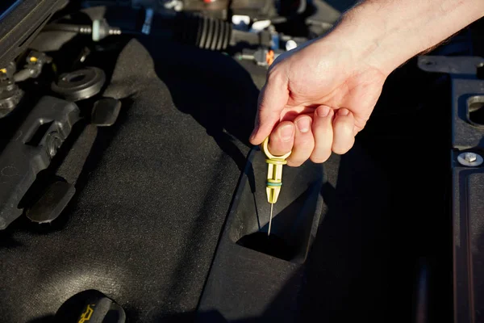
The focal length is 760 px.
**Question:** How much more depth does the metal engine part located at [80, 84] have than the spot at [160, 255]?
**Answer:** 12.1 cm.

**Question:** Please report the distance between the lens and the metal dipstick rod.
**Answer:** 68.9 cm.

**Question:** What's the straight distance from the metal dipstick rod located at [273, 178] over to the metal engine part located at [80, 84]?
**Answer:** 22.9 cm.

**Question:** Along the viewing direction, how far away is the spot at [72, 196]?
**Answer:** 68.6 cm.

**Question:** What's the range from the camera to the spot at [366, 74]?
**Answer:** 71.3 cm.

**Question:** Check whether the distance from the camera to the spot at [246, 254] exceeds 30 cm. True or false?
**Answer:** True.

